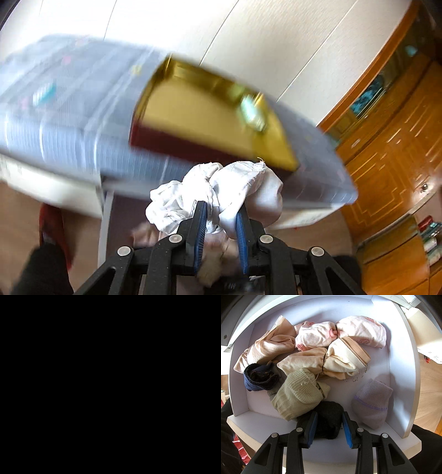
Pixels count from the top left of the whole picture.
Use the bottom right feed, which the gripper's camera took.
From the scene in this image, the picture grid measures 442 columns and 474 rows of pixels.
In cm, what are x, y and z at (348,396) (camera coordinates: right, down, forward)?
(7.4, 2.2, 33.5)

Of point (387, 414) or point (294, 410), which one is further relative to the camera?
point (387, 414)

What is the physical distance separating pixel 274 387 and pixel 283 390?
95mm

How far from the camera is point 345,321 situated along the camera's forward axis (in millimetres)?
214

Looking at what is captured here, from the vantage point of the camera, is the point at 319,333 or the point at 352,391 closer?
the point at 319,333

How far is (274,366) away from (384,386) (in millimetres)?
430

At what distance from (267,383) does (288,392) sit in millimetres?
117

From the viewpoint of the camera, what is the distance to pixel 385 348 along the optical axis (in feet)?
0.94

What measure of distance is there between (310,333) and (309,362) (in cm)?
10.3

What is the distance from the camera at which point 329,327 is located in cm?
22.1

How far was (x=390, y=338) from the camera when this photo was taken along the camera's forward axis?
242 millimetres

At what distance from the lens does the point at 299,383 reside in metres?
0.23

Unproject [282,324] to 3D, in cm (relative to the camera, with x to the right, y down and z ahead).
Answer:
(-18.0, -25.7, 21.8)

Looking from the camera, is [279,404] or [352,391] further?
[352,391]

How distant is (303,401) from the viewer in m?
0.23

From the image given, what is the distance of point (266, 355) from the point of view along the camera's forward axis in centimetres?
24.1

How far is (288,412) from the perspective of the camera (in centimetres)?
23.9
